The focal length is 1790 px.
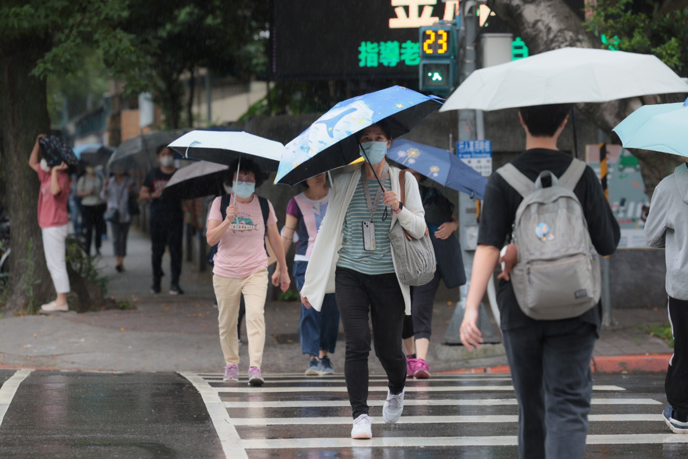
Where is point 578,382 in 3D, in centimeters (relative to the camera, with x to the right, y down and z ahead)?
(100, 65, 769)

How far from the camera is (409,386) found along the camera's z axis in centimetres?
1562

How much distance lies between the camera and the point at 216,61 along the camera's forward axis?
40.6 metres

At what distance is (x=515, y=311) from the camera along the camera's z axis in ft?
25.6

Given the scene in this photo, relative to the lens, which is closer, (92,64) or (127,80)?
(127,80)

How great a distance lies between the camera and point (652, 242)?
1175 centimetres

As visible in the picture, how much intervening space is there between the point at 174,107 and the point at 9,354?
27543 millimetres

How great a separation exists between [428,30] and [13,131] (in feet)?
18.1

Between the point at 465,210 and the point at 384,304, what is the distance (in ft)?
28.5

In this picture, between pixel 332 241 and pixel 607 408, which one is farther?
pixel 607 408

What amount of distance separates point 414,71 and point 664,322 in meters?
5.92

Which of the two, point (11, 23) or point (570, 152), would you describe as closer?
point (11, 23)

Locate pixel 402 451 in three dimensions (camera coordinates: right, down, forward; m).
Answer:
(0.35, 1.32, 10.63)

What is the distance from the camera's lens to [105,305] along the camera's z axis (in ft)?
79.5

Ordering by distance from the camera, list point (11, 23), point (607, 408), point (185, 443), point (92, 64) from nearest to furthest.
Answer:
point (185, 443) → point (607, 408) → point (11, 23) → point (92, 64)

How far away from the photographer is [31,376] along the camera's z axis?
1578cm

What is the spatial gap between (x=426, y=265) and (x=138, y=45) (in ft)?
44.5

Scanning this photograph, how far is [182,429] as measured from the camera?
1160cm

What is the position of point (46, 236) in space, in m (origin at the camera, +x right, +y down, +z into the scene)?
(-3.60, 0.09, 21.70)

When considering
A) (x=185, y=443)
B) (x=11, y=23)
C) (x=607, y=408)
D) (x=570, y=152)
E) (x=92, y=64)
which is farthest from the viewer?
(x=92, y=64)

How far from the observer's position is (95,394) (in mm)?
14055

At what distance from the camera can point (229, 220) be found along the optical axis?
15070mm

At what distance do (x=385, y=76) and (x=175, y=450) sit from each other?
628 inches
